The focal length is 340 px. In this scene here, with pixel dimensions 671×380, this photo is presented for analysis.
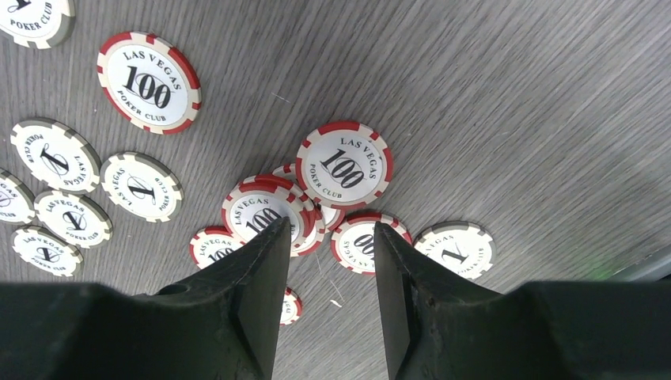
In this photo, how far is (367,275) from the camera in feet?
0.61

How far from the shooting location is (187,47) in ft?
0.41

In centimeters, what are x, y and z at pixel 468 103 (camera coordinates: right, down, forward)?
(4.8, -3.2, 12.5)

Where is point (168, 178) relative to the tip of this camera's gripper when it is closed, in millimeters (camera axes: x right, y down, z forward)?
(-75, -23, 8)

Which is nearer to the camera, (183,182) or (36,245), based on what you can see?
(183,182)

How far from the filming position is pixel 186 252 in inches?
7.52

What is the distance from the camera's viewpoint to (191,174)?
0.16m

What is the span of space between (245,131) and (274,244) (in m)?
0.05

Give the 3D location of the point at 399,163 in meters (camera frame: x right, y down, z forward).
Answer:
(0.026, -0.012, 0.143)

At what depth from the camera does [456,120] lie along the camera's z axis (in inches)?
5.09

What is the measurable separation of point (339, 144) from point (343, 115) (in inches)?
0.46

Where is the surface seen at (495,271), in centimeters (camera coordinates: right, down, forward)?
(8.1, 4.1, 17.3)

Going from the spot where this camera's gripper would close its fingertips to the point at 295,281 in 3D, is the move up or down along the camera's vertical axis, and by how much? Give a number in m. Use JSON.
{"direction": "down", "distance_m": 0.035}

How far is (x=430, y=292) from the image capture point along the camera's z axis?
0.07m

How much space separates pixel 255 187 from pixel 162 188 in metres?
0.05

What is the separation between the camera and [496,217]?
15.3 centimetres

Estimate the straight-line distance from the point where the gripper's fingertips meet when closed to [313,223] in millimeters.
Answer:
9

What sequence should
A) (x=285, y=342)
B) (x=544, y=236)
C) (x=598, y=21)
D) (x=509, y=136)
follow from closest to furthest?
(x=598, y=21) < (x=509, y=136) < (x=544, y=236) < (x=285, y=342)

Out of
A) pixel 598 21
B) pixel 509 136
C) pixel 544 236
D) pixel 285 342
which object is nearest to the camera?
pixel 598 21

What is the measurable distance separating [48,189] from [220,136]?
0.10 m

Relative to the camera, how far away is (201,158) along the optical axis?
0.501ft

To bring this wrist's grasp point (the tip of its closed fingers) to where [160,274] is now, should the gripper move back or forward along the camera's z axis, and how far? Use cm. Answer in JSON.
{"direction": "forward", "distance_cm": 5.6}

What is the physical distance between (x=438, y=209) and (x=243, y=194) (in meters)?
0.09

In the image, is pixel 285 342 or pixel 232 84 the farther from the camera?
pixel 285 342

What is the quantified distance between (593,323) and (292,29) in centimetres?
11.6

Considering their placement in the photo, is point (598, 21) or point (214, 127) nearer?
point (598, 21)

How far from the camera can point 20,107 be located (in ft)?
0.48
